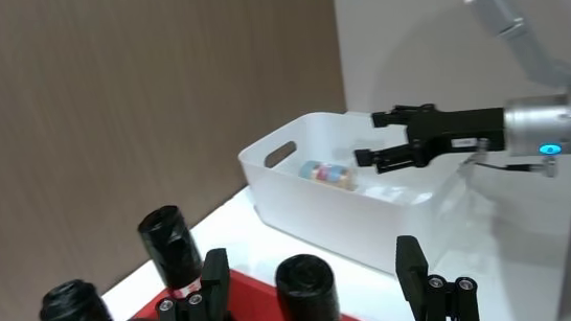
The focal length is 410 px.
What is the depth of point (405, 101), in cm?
89.8
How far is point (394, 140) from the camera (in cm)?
65.1
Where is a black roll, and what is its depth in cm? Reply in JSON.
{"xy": [304, 278], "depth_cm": 28.6}
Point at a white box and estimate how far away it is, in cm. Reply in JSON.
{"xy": [371, 230], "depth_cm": 48.1}
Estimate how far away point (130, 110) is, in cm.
55.0
